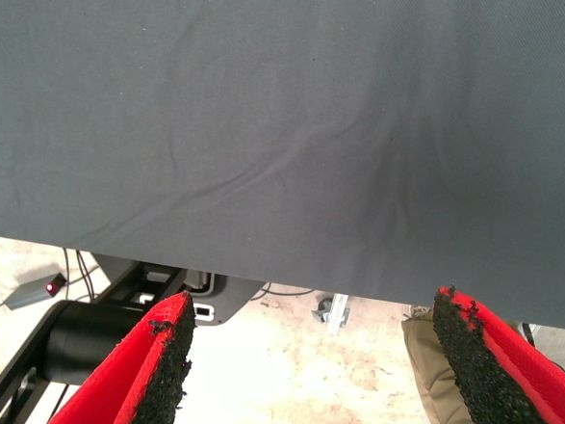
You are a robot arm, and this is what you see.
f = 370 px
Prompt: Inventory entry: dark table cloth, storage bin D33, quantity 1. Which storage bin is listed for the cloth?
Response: The cloth is listed in storage bin D33.

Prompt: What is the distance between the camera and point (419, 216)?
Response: 25.7 cm

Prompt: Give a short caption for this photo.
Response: Gripper over an empty dark cloth surface

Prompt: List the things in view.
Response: Dark cloth-covered surface, red and black gripper fingers, black equipment, cables, khaki fabric, speckled floor

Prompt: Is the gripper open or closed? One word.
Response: Open

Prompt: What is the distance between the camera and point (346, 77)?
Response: 22.0 cm

